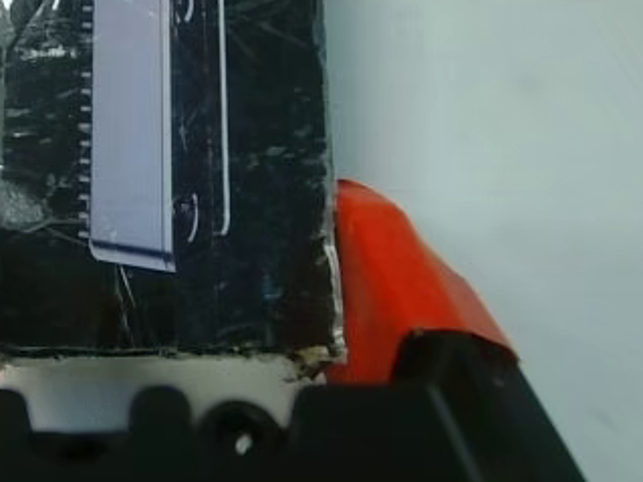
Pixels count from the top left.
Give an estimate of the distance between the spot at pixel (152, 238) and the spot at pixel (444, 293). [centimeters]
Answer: 4.5 cm
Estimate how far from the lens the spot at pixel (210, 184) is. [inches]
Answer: 4.0 in
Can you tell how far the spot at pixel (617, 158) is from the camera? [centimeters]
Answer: 16.0 cm
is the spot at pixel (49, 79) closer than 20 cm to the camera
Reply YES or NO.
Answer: YES
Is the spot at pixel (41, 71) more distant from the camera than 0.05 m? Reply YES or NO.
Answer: YES
